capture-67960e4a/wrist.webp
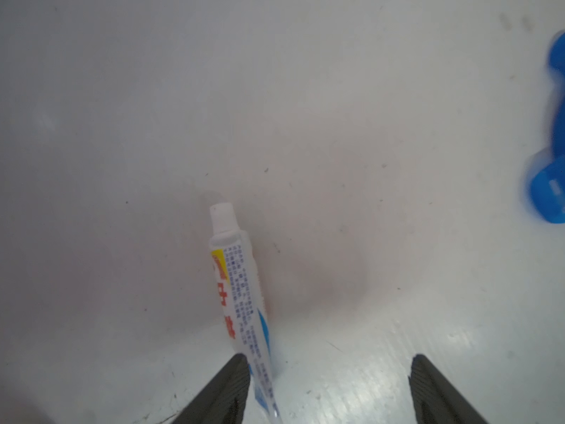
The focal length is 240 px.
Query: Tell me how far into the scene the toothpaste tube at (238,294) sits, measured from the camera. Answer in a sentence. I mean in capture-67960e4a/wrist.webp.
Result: It's roughly 11.2 cm from the lens.
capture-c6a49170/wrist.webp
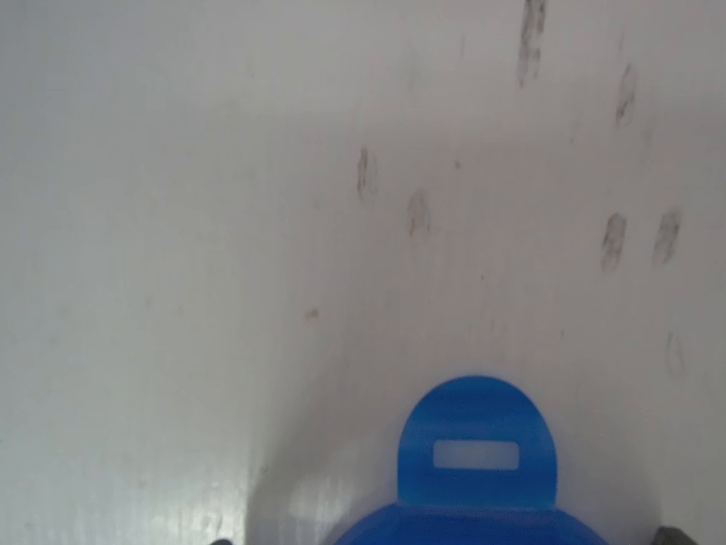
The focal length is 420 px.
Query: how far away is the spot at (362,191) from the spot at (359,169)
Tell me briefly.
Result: approx 0.4 cm
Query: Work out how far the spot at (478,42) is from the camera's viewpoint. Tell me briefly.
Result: Looks like 8.4 cm.
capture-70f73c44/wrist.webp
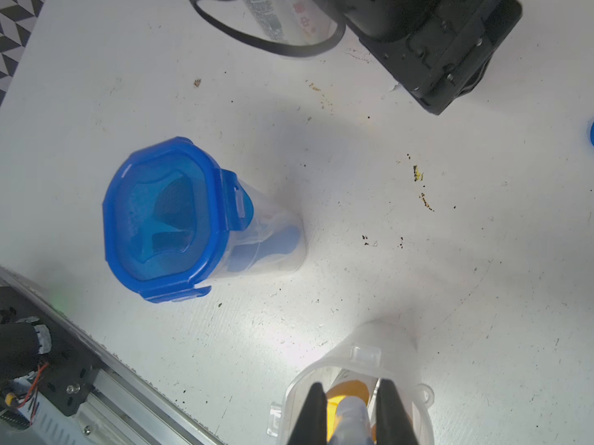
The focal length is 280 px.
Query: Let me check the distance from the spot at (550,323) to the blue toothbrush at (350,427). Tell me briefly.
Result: Roughly 24.3 cm in a straight line.
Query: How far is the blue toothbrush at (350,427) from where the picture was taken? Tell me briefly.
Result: Roughly 6.6 cm from the viewpoint.
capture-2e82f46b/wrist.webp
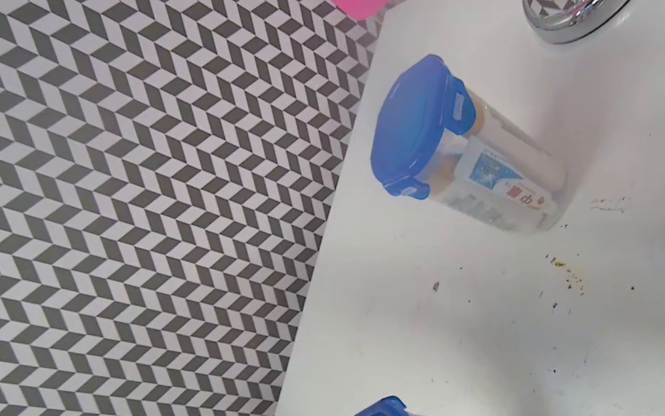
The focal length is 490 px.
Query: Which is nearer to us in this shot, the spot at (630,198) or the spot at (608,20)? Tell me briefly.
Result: The spot at (630,198), it seems.
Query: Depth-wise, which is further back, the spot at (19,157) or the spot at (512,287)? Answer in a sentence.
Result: My answer is the spot at (19,157).
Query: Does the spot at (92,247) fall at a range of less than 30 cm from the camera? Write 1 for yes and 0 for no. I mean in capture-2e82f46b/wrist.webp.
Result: 0
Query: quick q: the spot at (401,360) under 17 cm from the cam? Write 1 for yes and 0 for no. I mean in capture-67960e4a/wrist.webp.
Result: 1
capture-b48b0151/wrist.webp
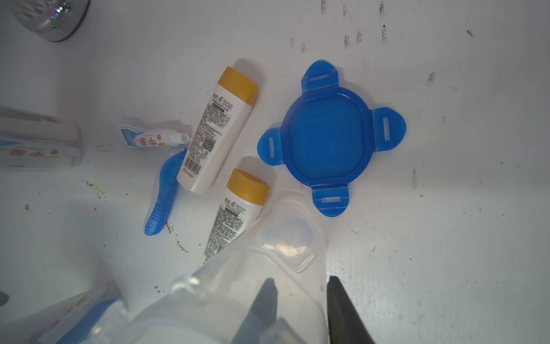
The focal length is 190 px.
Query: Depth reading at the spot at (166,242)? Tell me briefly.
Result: 23.4 cm from the camera.
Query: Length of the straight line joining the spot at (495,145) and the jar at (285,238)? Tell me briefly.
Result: About 18.1 cm, straight-line.
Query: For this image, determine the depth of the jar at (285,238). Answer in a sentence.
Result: It's roughly 18.5 cm from the lens.
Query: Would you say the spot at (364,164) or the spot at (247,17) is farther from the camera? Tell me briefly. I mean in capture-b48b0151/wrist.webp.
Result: The spot at (247,17), by depth.
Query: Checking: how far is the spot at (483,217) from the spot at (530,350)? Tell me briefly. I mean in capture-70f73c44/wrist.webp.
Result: Roughly 11.2 cm.
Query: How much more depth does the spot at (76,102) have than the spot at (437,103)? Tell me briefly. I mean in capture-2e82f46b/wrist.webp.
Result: 36.8 cm.
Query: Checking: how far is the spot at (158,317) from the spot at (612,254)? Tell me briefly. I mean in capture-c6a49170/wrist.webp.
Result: Roughly 9.7 cm in a straight line.
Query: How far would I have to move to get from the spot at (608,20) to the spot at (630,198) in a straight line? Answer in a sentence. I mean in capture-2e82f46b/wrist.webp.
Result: They're about 15.8 cm apart.
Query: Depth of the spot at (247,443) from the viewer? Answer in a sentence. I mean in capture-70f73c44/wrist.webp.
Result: Its depth is about 27.8 cm.
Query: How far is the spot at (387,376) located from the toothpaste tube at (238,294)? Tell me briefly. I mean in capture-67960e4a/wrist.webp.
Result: roughly 9.1 cm
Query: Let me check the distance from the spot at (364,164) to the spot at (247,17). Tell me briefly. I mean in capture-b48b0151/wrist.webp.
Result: Around 18.2 cm.
